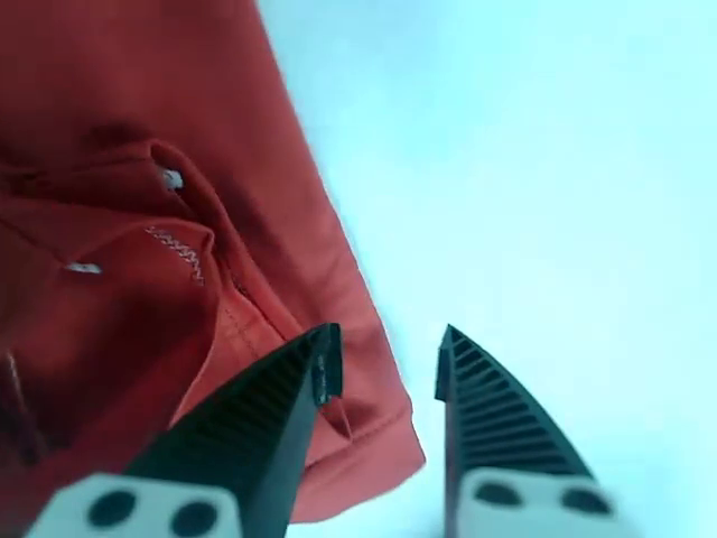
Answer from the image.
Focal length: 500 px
Looking at the red shirt at (x=136, y=168) and the point at (x=646, y=71), the one further back is the point at (x=646, y=71).
The distance between the camera and the point at (x=409, y=373) comes out to 7.4 inches.
Between the point at (x=313, y=460) and the point at (x=679, y=479), the greater distance from the camera belongs to the point at (x=679, y=479).
The range from the camera to the point at (x=332, y=358) is 5.0 inches.
The camera sees the point at (x=68, y=160) at a depth of 5.6 inches.
The range from the camera to the point at (x=276, y=467) is 3.5 inches.
The Euclidean distance from the point at (x=313, y=460) to the red shirt at (x=136, y=168) measures 4.0 inches.
The point at (x=332, y=358) and the point at (x=409, y=373) sit about 2.6 inches from each other.
